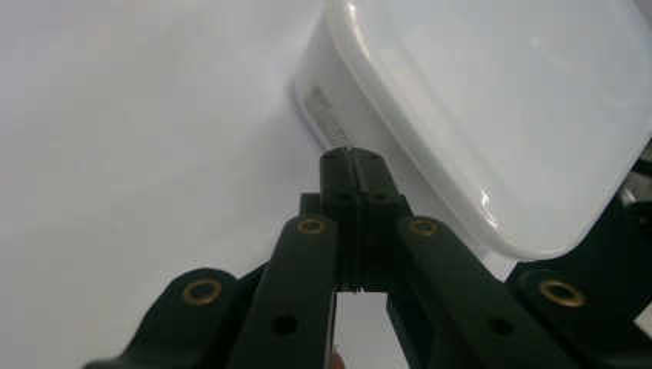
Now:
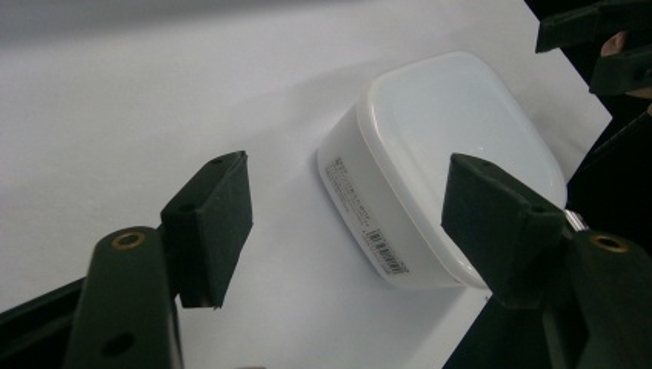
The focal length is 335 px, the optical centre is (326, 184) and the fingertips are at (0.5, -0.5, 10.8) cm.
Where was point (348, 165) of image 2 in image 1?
[328, 95]
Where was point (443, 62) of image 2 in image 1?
out of view
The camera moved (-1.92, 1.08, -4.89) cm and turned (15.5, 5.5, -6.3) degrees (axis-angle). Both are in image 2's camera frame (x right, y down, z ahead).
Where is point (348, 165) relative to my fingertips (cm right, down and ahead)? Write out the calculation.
In image 1: (328, 95)
Lens distortion: small
Without the rotation = (328, 95) rotated by (-15.5, -5.5, 6.3) degrees = (301, 186)
Parallax in x = 301 - 348 = -47 px
Pixels from centre = 301 - 326 = -25 px
Depth = (focal length * move right - pixels from centre * move ahead) / parallax = (335 * (-1.92) - (-25) * (-4.89)) / (-47) = (-643.2 - 122.25) / (-47) = -765.45 / (-47) = 16.3 cm
Right of the camera = (x - centre x) * depth / focal length = (348 - 326) * 16.3 / 335 = 1.1 cm
Down from the camera = (y - centre y) * depth / focal length = (165 - 184) * 16.3 / 335 = -0.9 cm
From the fingertips = (right, down, depth) - fingertips = (1.1, -0.9, 16.3) - (0.5, -0.5, 10.8) = (0.6, -0.4, 5.5) cm
Between the fingers? no
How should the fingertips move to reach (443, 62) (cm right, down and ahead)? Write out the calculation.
In image 1: out of view, so can't triangulate
Depth by eye ~ 18.6 cm
Right of the camera ~ 6.6 cm
Down from the camera ~ -6.9 cm
From the fingertips = (right, down, depth) - fingertips = (6.6, -6.9, 18.6) - (0.5, -0.5, 10.8) = (6.1, -6.4, 7.8) cm
Between the fingers? no
